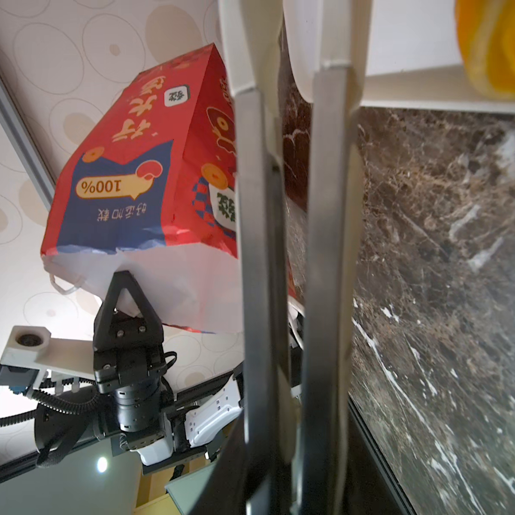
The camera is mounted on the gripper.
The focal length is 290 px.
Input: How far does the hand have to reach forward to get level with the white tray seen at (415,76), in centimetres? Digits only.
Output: 8.8
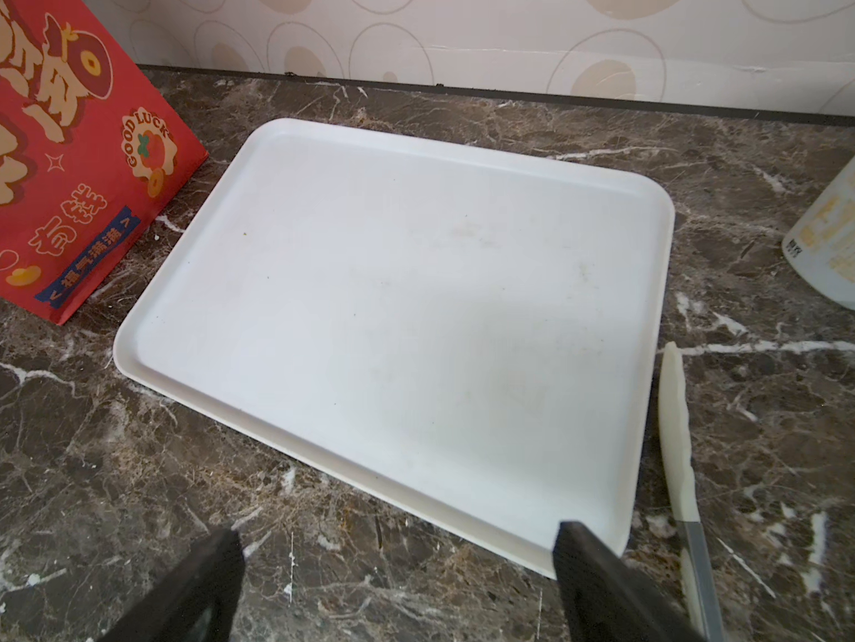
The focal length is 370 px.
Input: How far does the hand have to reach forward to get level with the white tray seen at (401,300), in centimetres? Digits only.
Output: 20.2
